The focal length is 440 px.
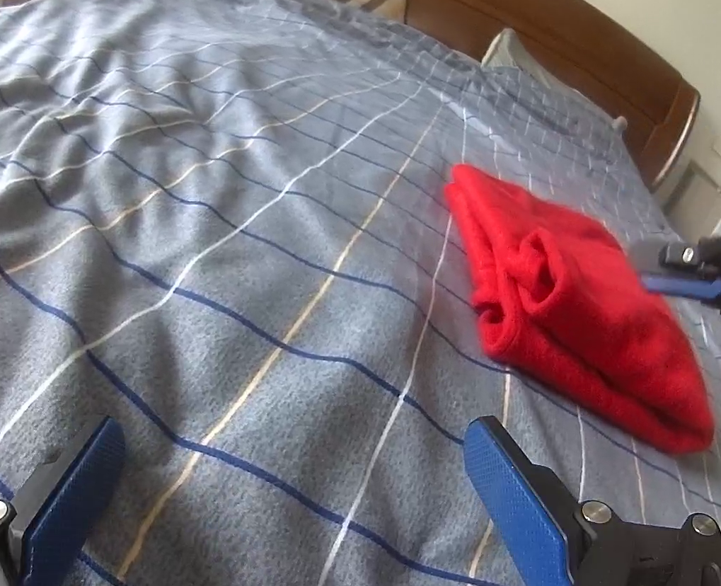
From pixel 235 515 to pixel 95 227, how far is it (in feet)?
0.423

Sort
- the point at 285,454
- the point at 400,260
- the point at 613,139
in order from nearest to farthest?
1. the point at 285,454
2. the point at 400,260
3. the point at 613,139

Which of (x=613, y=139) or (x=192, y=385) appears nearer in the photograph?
(x=192, y=385)

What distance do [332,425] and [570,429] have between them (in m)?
0.122

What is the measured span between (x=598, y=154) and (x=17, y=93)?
1.393m

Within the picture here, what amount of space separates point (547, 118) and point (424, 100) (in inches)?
30.75

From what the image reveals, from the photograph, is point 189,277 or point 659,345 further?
point 659,345

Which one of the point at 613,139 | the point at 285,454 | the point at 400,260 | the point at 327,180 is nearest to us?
the point at 285,454

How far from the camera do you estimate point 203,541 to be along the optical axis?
89 millimetres

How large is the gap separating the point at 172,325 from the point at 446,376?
0.108 meters

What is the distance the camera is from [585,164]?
3.198 feet

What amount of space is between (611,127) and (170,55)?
154.5 cm

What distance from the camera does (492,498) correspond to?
9.8 cm

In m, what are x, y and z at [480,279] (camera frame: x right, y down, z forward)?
(0.067, -0.008, 0.237)

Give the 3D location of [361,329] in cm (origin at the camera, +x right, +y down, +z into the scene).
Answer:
(0.1, 1.4, 16.5)

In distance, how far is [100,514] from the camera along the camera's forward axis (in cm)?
7.8

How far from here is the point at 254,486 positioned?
10.8 cm

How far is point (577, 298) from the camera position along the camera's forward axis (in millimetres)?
185

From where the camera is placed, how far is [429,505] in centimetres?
12.5

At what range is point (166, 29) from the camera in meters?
0.435

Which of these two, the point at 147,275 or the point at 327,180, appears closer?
the point at 147,275

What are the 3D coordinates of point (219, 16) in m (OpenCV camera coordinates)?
(-0.230, -0.495, 0.635)

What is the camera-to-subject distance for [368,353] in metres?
0.156
